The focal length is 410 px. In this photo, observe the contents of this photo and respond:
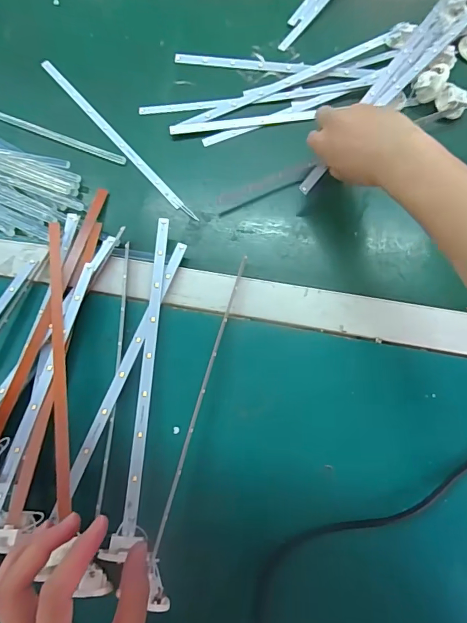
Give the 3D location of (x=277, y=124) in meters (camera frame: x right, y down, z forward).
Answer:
(0.049, -0.209, 0.458)

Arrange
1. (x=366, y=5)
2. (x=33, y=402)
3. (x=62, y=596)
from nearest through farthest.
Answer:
1. (x=62, y=596)
2. (x=33, y=402)
3. (x=366, y=5)

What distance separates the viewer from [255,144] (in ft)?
1.477

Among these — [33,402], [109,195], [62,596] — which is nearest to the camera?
[62,596]

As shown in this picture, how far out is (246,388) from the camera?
356 millimetres

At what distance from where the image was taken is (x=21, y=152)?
0.461 metres

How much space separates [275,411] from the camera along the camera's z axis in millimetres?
350

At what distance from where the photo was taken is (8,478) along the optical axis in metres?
0.311

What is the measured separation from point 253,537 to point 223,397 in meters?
0.111

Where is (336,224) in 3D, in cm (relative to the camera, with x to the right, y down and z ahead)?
(10.4, -8.8, 41.4)

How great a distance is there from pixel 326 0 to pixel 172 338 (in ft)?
1.508

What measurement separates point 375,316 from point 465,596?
0.225m

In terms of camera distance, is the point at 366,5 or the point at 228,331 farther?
the point at 366,5

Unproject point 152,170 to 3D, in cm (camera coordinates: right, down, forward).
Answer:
(-8.8, -15.3, 44.6)

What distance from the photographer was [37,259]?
40.8 centimetres

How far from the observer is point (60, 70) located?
496mm

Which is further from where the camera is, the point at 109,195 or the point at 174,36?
the point at 174,36

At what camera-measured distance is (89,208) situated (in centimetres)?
43.0

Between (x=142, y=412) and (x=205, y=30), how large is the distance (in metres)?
0.463

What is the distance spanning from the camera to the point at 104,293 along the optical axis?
389 millimetres

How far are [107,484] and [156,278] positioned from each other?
181 mm

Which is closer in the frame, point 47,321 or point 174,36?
point 47,321

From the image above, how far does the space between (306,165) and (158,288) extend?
202 mm
